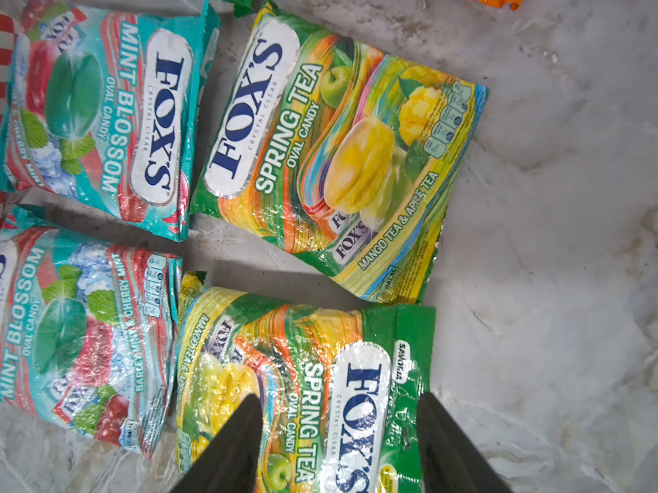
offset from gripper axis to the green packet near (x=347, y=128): Right 1 cm / up 7 cm.
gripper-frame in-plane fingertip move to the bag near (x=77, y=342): Left 17 cm / down 5 cm.
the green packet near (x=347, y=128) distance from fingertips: 13 cm.
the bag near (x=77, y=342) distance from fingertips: 19 cm.
